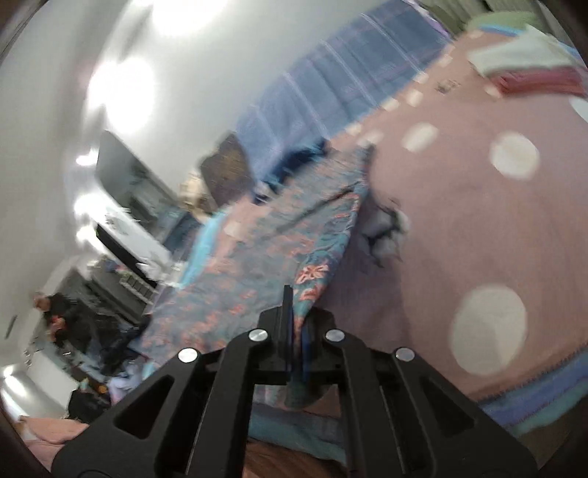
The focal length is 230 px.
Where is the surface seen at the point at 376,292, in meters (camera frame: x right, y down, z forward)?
(0.091, 0.062, 0.228)

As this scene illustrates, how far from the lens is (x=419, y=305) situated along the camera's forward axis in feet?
0.59

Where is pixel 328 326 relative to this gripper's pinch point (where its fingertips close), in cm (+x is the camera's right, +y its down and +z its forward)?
(1.5, 0.4, -3.5)

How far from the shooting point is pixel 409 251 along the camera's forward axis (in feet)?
0.75

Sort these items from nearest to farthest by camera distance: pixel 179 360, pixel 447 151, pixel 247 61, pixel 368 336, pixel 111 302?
pixel 179 360 → pixel 368 336 → pixel 447 151 → pixel 247 61 → pixel 111 302

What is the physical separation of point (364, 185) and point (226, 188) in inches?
54.75

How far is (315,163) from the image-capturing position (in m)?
0.66

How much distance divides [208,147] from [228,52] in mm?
800

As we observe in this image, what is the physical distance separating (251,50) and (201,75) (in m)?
0.46

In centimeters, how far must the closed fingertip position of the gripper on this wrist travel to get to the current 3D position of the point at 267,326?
3.7

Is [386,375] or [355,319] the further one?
[355,319]

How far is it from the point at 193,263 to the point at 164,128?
143.5 cm

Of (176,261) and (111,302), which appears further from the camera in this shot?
(111,302)

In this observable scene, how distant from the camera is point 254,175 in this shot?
142.8 centimetres

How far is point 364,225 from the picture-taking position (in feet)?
1.04

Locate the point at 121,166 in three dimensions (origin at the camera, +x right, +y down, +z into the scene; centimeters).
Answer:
(-296.7, -117.5, 295.5)

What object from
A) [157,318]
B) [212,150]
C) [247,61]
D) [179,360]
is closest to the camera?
[179,360]

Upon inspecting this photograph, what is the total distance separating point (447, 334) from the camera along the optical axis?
0.14 metres

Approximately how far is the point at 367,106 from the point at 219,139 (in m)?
1.16

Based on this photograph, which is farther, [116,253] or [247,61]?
[116,253]

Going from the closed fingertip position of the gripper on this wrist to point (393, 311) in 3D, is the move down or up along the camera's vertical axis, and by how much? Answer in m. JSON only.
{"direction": "down", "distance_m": 0.040}

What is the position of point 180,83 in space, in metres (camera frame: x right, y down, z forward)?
(-0.911, -1.223, 1.371)

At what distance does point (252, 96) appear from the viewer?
1.35m

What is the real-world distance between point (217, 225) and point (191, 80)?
1249mm

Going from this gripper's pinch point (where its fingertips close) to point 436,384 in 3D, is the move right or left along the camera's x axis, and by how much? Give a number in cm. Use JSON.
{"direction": "right", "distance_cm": 4.5}

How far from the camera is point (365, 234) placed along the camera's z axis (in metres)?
0.30

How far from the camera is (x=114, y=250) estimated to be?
3.24 metres
